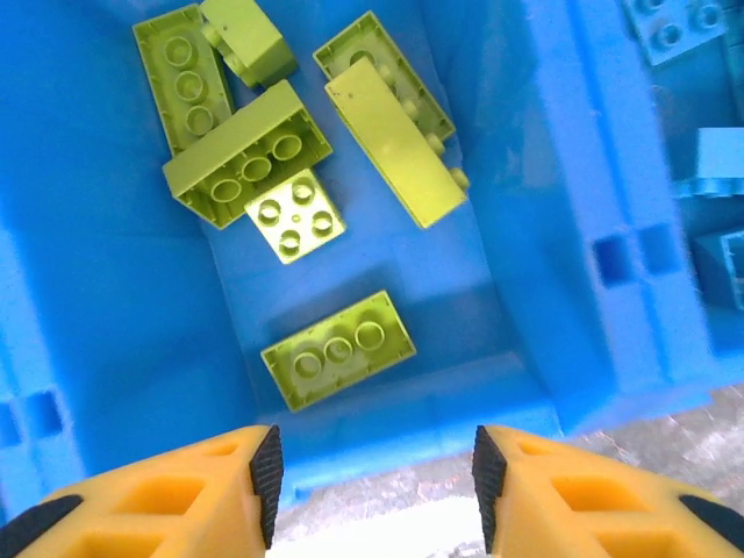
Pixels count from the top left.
<question>Pulling a string tight with the lime green lego at [363, 340] as the anchor and the light blue lego at [719, 252] as the far end, which way does it stretch in the image, right or left?</question>
<answer>Right.</answer>
<question>Two claims: the lime green lego at [363, 340] is to the left of the light blue lego at [719, 252], or the lime green lego at [363, 340] is to the right of the light blue lego at [719, 252], from the camera's view. Which direction appears in the false claim: left or right?</question>
<answer>Right.</answer>
